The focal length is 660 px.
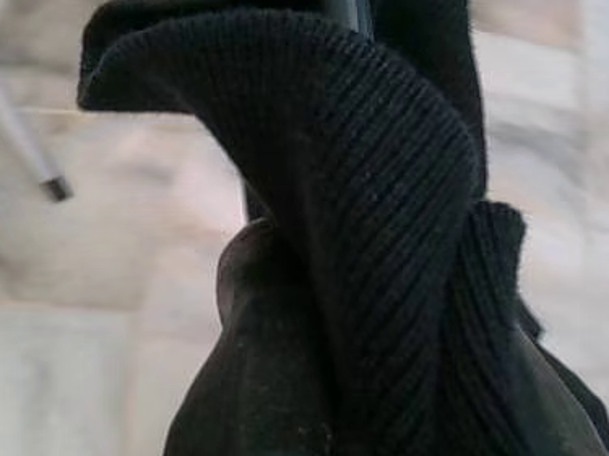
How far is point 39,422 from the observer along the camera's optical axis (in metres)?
0.781

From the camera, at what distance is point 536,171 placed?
2.966ft

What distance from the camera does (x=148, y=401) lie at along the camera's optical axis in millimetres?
786

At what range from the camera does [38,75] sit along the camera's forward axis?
102.9cm

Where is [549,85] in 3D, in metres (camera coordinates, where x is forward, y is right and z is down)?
(0.971, 0.362, -0.211)

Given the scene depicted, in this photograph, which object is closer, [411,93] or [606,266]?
[411,93]

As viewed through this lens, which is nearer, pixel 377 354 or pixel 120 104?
pixel 377 354

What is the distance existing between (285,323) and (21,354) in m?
0.848

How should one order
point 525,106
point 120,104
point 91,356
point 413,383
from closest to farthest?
point 413,383 < point 120,104 < point 91,356 < point 525,106

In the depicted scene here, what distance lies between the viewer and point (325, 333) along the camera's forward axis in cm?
6.1

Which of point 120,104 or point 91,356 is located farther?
point 91,356

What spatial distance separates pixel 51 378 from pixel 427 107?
836 mm

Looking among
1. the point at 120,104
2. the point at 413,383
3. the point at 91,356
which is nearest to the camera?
the point at 413,383

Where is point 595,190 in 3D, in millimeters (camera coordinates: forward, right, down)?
(886, 392, -50)

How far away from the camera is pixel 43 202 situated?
2.998ft

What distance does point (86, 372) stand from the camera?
2.642 ft

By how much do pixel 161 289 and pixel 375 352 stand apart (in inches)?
32.24

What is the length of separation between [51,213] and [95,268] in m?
0.111

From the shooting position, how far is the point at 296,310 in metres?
0.064

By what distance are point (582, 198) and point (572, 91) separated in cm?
18.2

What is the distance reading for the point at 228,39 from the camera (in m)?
0.063

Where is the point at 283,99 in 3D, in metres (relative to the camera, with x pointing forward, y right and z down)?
(0.061, -0.002, -0.012)

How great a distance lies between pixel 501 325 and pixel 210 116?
3.5 cm
